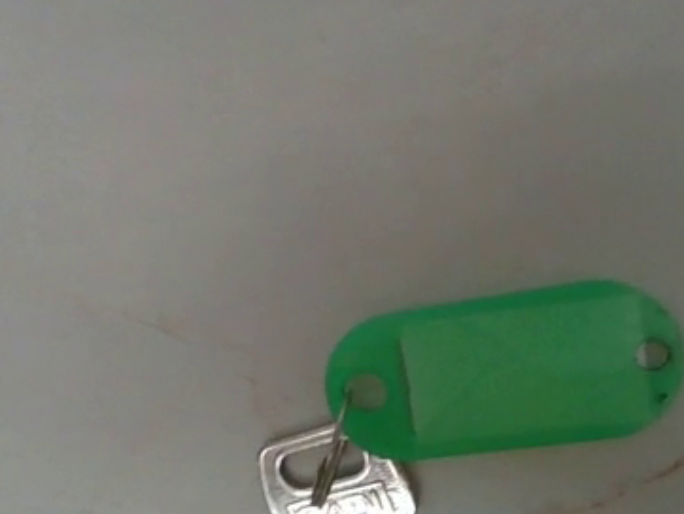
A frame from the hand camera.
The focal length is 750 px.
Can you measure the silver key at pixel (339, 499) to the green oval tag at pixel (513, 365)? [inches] 1.4 inches
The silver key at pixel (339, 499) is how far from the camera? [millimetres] 116 millimetres
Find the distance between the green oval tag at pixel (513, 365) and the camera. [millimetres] 104 millimetres
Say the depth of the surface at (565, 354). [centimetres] 10.3 centimetres
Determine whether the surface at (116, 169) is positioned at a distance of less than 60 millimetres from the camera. no
